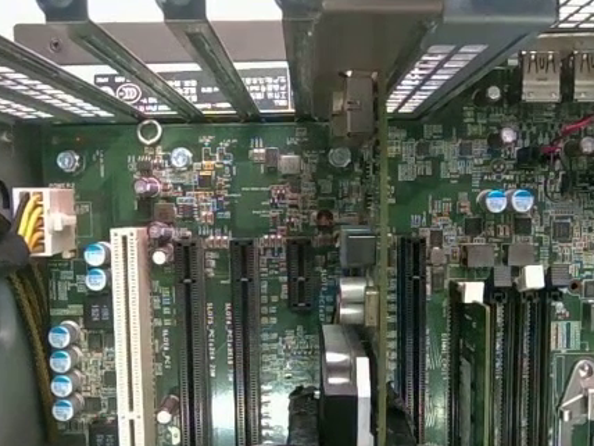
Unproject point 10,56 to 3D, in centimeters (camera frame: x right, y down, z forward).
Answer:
(-6.0, -3.5, 11.7)

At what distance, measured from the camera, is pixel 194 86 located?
15.2cm

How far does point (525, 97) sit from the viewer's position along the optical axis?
184 millimetres

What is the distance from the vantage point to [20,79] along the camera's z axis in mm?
136

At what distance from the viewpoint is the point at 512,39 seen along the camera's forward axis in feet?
0.342

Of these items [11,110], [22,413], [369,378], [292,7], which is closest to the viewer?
[292,7]

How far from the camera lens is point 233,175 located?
20.2 cm

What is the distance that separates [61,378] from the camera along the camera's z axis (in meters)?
0.197

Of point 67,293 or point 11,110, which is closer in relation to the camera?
point 11,110

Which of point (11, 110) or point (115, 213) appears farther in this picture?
point (115, 213)

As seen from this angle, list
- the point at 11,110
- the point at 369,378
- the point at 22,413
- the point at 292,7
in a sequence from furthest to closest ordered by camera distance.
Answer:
the point at 22,413 > the point at 11,110 > the point at 369,378 > the point at 292,7

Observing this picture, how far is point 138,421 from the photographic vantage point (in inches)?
7.57

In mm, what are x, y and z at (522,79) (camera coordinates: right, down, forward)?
(77, -49, 184)

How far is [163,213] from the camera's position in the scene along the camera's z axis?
0.662ft

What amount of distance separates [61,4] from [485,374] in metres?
0.159

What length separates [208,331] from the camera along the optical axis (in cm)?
20.3

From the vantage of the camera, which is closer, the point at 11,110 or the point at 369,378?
the point at 369,378

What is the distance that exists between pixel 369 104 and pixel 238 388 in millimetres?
120

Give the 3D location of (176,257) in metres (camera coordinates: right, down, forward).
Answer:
(-0.043, 0.013, 0.199)

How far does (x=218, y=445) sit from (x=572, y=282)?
14.6 centimetres

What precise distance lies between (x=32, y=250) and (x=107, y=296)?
1.30 inches

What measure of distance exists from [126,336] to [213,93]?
0.091 metres

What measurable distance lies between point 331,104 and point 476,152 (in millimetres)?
65
